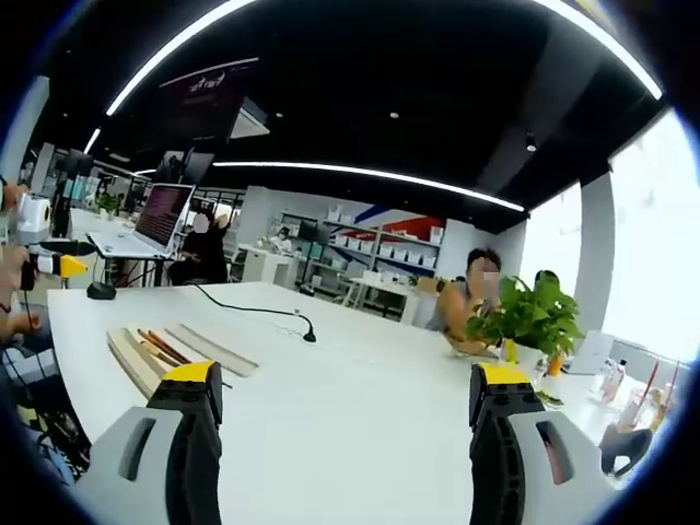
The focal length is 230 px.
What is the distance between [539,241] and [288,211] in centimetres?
541.5

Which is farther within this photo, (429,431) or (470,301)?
(470,301)

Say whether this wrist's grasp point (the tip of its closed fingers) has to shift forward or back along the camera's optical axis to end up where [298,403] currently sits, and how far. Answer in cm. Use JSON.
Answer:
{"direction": "forward", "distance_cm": 19.3}

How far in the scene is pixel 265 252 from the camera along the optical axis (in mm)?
3387

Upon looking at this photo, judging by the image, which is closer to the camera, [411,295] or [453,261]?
[411,295]

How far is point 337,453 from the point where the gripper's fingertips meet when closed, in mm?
218

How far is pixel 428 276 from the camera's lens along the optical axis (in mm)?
4820

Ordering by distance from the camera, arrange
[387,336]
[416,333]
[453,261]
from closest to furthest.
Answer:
[387,336], [416,333], [453,261]

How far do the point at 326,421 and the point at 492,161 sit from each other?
3344 mm

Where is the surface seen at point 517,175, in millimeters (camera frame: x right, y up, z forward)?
(2455, 1250, 2473)

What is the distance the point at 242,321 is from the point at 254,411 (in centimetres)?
38.3

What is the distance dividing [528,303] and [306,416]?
26.26 inches

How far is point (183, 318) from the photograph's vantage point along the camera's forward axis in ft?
1.515

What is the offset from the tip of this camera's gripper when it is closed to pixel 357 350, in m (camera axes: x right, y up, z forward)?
(0.016, -0.198, 0.497)

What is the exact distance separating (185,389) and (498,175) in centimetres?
377.9

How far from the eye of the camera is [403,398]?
0.401m

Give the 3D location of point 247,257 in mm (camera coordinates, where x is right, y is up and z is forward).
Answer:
(-1551, 72, 3345)

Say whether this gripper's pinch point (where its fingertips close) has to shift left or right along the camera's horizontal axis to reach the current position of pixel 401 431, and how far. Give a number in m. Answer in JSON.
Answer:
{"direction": "right", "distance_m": 0.077}

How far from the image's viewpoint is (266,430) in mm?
233

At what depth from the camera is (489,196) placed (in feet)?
10.540

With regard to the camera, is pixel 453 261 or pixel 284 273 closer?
pixel 284 273

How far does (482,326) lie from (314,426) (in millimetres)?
646

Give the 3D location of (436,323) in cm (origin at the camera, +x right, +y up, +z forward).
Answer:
(51.7, -35.4, 123.1)

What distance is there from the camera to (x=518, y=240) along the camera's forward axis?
3447 millimetres

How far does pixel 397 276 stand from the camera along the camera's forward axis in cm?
316.3

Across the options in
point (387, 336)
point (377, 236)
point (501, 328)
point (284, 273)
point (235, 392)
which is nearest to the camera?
point (235, 392)

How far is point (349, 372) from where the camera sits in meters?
0.480
